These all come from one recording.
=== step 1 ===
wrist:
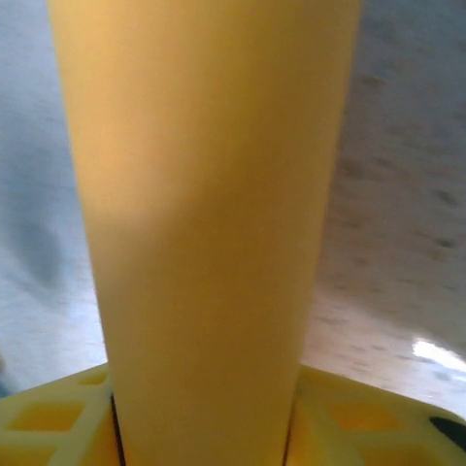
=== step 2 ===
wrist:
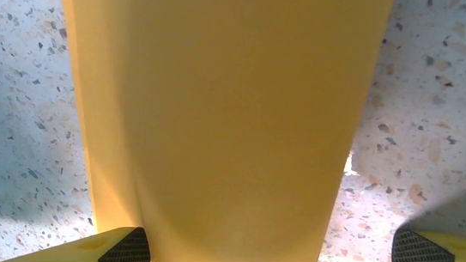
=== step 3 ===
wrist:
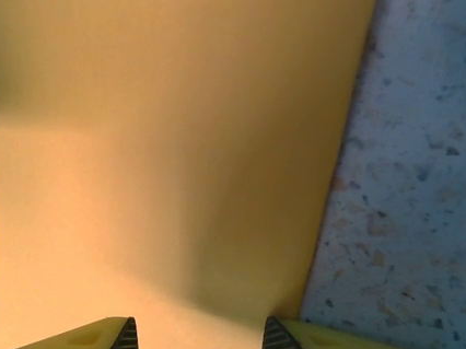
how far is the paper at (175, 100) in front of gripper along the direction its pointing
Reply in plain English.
Approx. 2.1cm.
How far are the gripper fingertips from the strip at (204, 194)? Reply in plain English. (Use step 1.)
Around 6.1cm to the strip at (204, 194).
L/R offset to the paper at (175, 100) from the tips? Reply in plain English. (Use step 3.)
I'd say 0.6cm left.
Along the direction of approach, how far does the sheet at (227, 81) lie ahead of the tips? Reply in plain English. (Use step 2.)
About 0.9cm, forward only.
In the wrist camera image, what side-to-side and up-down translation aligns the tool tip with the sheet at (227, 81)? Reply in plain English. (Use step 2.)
1.2cm left and 4.4cm up to line up with the sheet at (227, 81).
